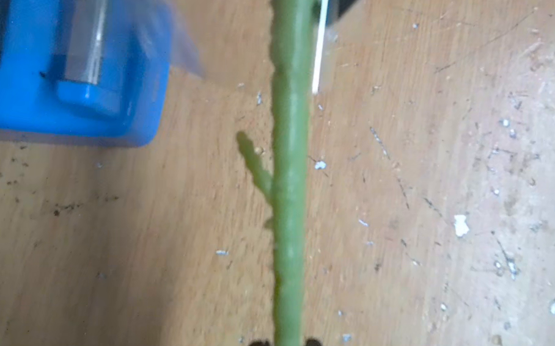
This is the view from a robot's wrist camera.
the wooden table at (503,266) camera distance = 16cm
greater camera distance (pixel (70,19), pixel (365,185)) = Pixel (365,185)
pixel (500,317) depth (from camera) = 16cm
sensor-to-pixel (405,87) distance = 16cm
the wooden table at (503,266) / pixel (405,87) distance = 7cm
